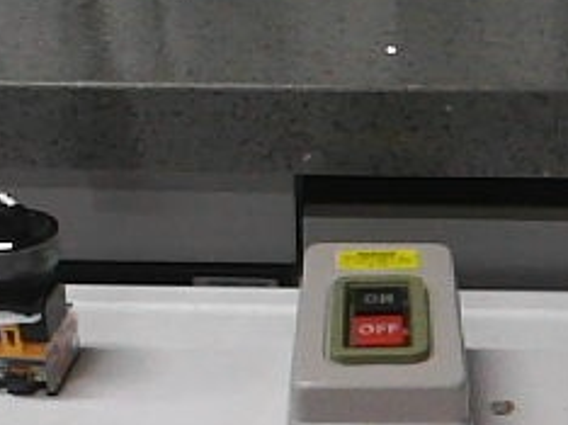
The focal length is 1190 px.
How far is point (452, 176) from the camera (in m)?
0.486
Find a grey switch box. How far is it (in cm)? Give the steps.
Position in the image: (377, 375)
Edge pixels: (292, 374), (467, 374)
Apparent size = 467 - 292 = 175 px
Actual size ≈ 5.5 cm
Distance from the camera = focal length × actual size / apparent size = 1190 × 5.5 / 175 = 37.4 cm
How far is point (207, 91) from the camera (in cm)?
47.9
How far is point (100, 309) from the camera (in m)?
0.513
